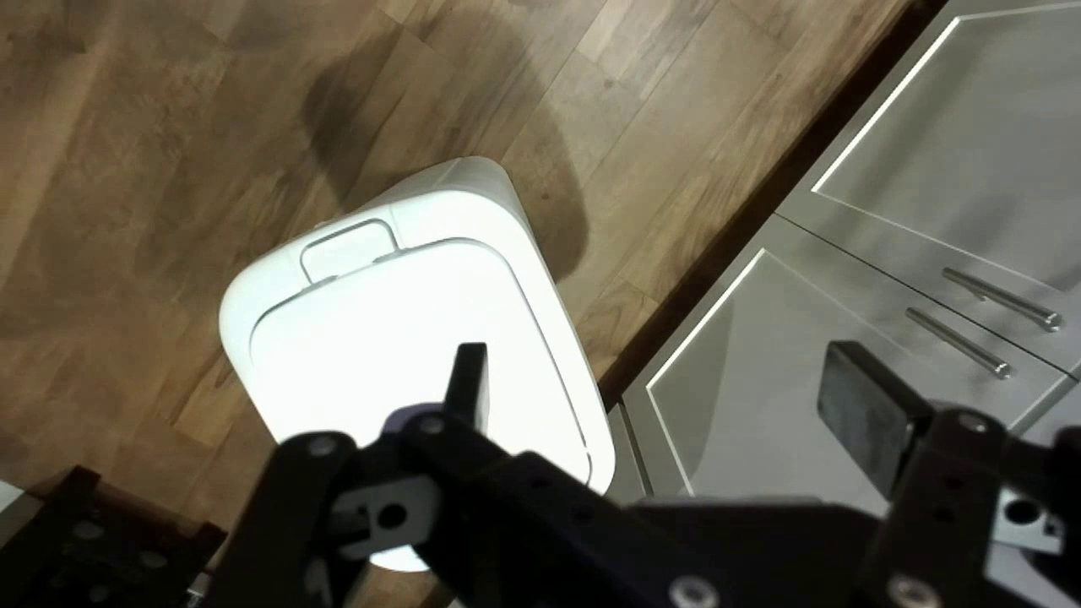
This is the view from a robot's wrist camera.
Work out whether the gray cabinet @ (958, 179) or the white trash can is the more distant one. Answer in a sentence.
Of the pair the gray cabinet @ (958, 179) and the white trash can, the one farther out is the gray cabinet.
